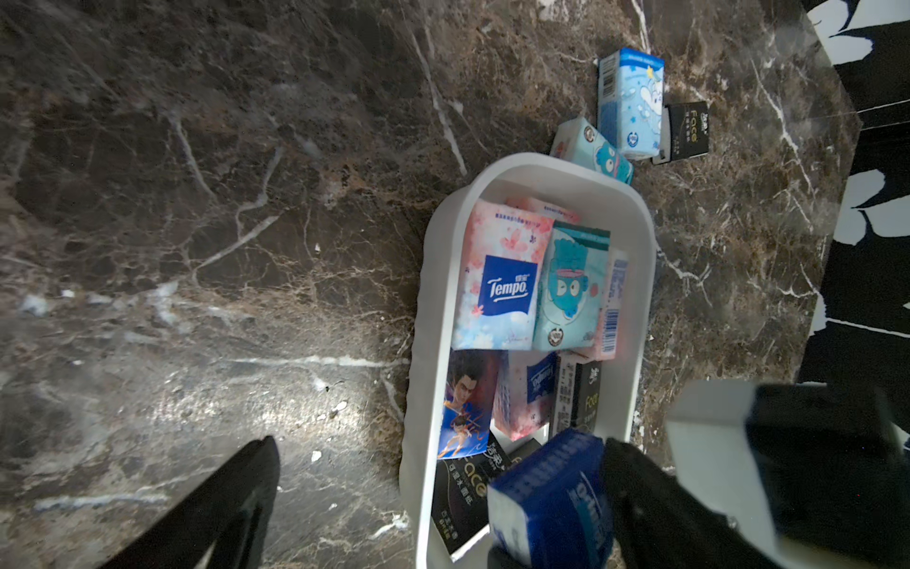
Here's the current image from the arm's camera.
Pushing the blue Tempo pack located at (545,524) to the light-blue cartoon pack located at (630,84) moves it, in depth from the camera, farther
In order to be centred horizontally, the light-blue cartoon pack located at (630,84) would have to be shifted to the left.
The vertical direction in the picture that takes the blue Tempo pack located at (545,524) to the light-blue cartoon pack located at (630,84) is up.
